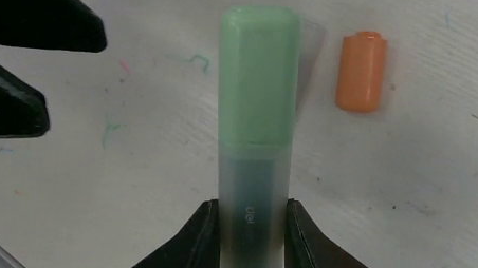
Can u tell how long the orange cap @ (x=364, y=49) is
4.2cm
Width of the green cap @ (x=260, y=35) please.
2.3cm
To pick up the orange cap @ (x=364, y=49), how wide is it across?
2.2cm
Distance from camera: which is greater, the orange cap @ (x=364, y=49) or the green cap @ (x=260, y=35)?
the orange cap
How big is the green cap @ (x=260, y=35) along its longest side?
4.0cm
